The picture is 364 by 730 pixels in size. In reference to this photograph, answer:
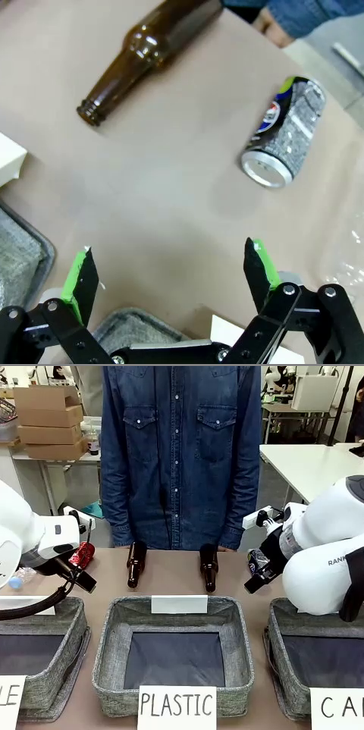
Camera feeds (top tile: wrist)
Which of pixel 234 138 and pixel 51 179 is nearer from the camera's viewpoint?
pixel 51 179

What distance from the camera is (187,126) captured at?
0.267 m

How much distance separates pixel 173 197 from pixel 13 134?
0.555 feet

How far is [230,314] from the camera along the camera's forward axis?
0.254 meters

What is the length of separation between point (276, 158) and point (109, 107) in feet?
0.495

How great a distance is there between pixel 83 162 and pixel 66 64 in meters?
0.108

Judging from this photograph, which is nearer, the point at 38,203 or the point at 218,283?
the point at 38,203

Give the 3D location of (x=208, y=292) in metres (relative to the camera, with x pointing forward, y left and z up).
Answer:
(0.253, -0.027, -0.106)

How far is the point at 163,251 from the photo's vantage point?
0.249 m

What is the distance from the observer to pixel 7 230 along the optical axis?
0.608 feet

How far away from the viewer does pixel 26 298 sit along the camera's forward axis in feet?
0.664

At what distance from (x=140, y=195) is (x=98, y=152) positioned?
56 mm

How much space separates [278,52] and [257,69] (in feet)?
0.155

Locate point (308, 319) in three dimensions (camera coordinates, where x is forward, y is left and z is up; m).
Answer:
(0.095, -0.052, -0.055)

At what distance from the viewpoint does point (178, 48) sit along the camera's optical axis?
9.58 inches

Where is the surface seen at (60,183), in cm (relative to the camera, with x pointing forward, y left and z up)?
(23.7, 11.1, -0.1)

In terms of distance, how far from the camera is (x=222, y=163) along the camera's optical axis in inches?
10.63

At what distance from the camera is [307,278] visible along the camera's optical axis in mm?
275

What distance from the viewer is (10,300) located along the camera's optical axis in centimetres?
13.9

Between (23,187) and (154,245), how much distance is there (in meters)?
0.135

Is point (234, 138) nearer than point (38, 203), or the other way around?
point (38, 203)
